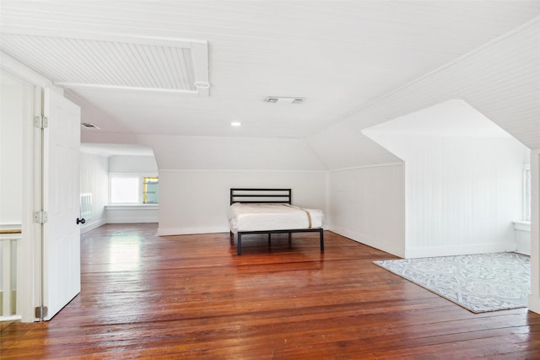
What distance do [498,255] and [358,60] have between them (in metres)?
4.49

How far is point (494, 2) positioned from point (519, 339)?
247cm

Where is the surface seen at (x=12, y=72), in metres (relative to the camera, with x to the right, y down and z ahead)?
(-2.06, -0.86, 2.18)

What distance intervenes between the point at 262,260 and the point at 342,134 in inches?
102

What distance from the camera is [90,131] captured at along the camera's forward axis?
5297 mm

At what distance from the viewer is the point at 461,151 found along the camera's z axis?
4758 mm

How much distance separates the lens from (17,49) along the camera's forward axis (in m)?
2.04

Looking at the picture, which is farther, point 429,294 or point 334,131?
point 334,131

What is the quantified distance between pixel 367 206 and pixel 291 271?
2.45m

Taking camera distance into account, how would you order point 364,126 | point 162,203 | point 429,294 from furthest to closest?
point 162,203, point 364,126, point 429,294

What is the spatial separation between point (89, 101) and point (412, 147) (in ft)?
15.8

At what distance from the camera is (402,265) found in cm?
402

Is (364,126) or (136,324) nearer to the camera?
(136,324)

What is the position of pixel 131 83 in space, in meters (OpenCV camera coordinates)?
(-1.44, -1.00, 2.82)

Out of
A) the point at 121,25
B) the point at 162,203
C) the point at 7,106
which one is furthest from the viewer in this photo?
the point at 162,203

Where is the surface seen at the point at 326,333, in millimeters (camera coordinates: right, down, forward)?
(466, 1255, 2225)

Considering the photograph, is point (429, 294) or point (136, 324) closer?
point (136, 324)

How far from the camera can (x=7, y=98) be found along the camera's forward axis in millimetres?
2572

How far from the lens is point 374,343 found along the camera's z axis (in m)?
2.10

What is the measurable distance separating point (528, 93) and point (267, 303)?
9.70ft

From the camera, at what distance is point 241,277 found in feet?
11.7

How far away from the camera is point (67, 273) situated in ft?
9.09

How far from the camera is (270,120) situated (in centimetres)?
439
